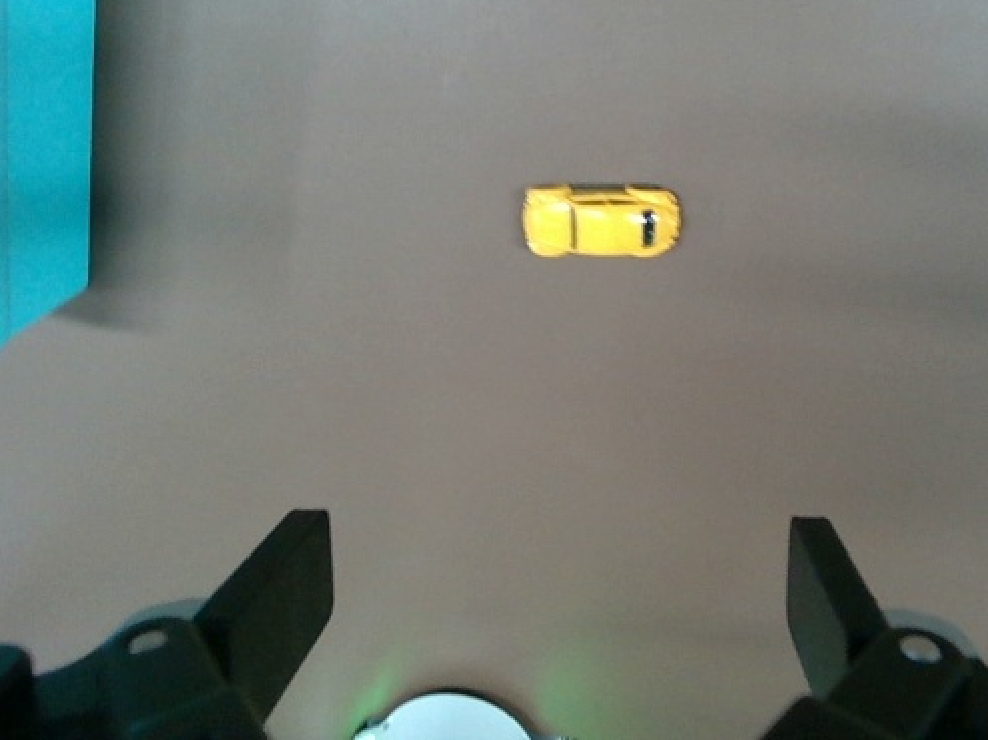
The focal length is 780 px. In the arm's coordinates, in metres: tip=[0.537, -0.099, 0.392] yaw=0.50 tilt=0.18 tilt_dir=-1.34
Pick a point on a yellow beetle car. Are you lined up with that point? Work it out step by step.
Yellow beetle car: pixel (604, 221)
Going straight down, the gripper lands at: (620, 216)
Offset right in the picture ≈ -0.011 m
Offset up in the picture ≈ -0.003 m
Picture right, in the arm's axes = (cos(yaw), sin(yaw)) = (cos(0.50), sin(0.50)) = (0.878, 0.479)
Picture up, in the arm's axes = (-sin(yaw), cos(yaw)) = (-0.479, 0.878)
Move = offset right × picture right + offset up × picture up = -0.011 × (0.878, 0.479) + (-0.003) × (-0.479, 0.878) = (-0.008, -0.008) m
Target = tip + move = (0.537, -0.099) + (-0.008, -0.008) = (0.529, -0.107) m
Length of the move = √((-0.008)² + (-0.008)²) = 0.011 m
Lined up (within 0.02 m)? 0.011 < 0.02, so yes
